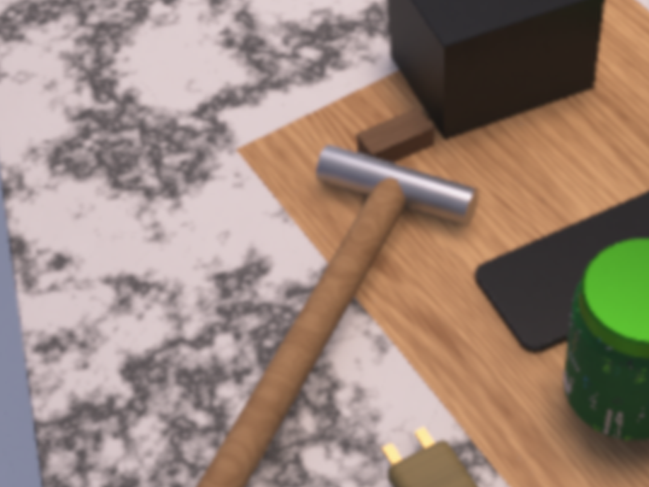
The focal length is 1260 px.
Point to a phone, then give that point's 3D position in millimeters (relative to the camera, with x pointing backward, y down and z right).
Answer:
[560,256], at (-820, 9, 155)

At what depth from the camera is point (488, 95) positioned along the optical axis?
888 mm

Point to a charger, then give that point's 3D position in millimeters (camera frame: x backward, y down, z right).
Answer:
[430, 483], at (-709, 137, 61)

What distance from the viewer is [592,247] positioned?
0.82 meters

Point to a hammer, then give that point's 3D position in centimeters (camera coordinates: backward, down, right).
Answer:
[317,321], at (-78.3, 4.9, -0.4)

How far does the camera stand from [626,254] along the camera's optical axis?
0.70 metres

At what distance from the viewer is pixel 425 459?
2.359 feet

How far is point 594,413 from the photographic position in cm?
72.6

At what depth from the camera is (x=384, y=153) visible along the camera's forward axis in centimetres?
88.4
